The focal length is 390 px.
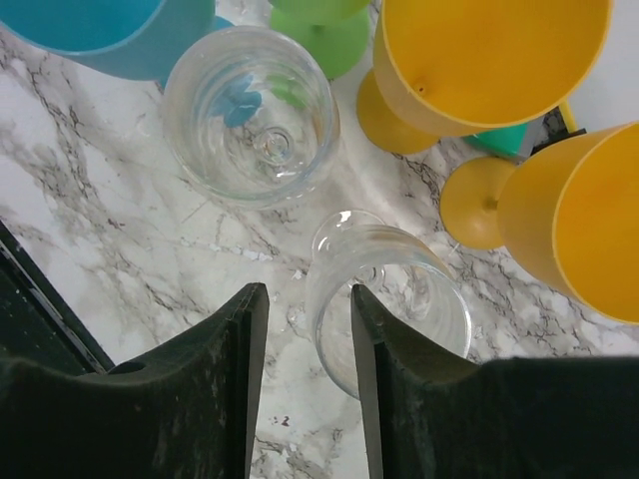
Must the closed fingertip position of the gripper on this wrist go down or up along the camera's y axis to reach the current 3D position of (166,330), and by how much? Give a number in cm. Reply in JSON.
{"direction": "down", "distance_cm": 5.5}

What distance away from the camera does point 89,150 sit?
1.009 feet

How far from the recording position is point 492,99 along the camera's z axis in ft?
0.64

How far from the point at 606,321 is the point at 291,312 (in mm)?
269

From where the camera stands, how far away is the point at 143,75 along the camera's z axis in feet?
0.58

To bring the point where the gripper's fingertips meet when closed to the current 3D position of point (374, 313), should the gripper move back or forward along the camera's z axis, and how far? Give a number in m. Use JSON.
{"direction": "back", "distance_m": 0.042}

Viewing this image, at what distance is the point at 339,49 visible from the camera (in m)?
0.29

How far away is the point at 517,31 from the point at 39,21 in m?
0.21

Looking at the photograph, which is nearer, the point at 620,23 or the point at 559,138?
the point at 620,23

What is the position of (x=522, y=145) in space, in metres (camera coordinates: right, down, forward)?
(0.148, -0.072, 0.287)

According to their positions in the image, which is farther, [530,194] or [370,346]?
[530,194]

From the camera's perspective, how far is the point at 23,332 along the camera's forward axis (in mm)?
330

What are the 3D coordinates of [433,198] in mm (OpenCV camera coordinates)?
(89, -36, 314)

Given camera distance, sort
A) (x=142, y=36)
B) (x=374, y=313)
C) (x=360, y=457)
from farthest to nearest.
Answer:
(x=360, y=457) > (x=142, y=36) > (x=374, y=313)

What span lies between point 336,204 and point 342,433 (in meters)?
0.20

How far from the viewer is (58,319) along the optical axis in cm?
32.9

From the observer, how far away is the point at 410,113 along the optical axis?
0.554 feet

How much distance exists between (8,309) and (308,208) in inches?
10.55

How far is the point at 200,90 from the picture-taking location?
140 millimetres

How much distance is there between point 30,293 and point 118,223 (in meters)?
0.10

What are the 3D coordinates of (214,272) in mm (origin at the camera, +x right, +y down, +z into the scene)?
(-89, 25, 322)

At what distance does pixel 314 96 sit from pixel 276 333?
23.4 centimetres

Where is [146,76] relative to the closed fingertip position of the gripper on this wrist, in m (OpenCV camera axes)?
(-0.076, -0.097, 0.032)

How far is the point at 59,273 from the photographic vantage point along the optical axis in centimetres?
32.2

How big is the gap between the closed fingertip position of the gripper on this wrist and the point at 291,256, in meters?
0.17

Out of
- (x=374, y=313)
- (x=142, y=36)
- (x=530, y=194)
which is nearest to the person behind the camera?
(x=374, y=313)

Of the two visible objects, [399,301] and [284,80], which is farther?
[399,301]
